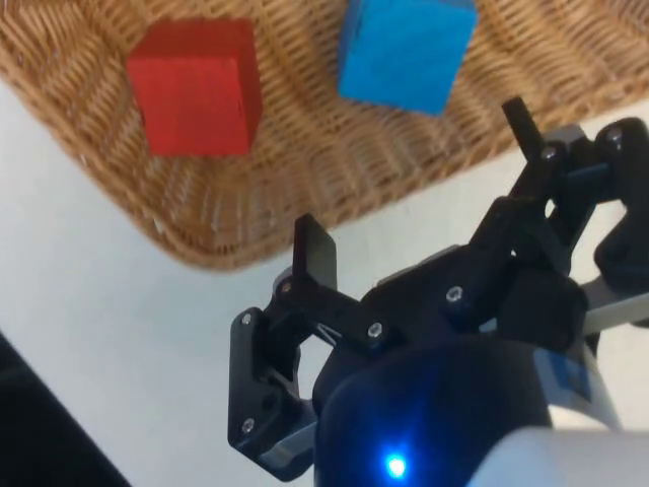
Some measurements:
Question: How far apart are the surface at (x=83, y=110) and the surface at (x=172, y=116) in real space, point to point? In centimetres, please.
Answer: 5.3

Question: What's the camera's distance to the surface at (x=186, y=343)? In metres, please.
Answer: 0.483

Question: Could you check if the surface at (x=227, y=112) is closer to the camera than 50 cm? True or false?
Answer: true

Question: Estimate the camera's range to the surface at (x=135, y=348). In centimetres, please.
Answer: 48.9

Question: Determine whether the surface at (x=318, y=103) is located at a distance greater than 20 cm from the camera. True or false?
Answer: true

